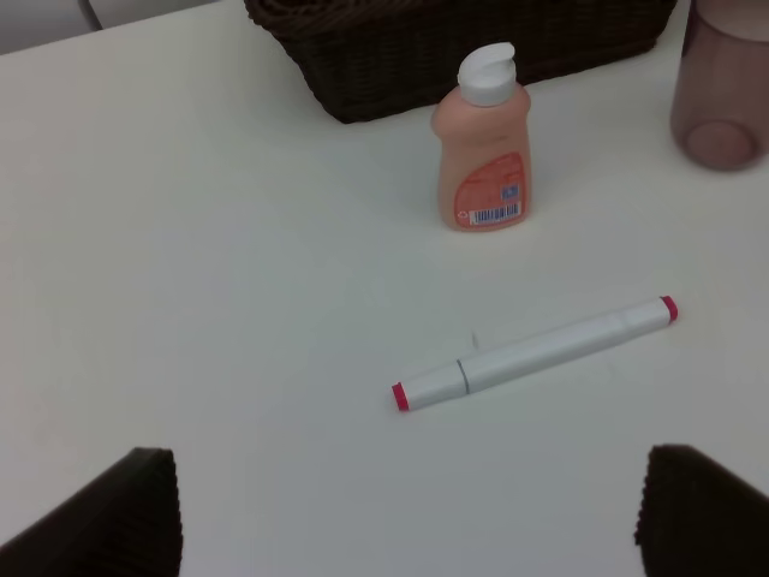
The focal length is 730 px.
Operator: Suppose a calibration error shifted a marker from the pinkish cup to the peach-pink bottle at 483,149. In which direction is the shift, left or right?
a) left
b) right
Robot: a)
Operator: If the picture were mirrored vertically, on which side of the peach-pink bottle at 483,149 would the pinkish cup show up, left or right?
a) left
b) right
Robot: b)
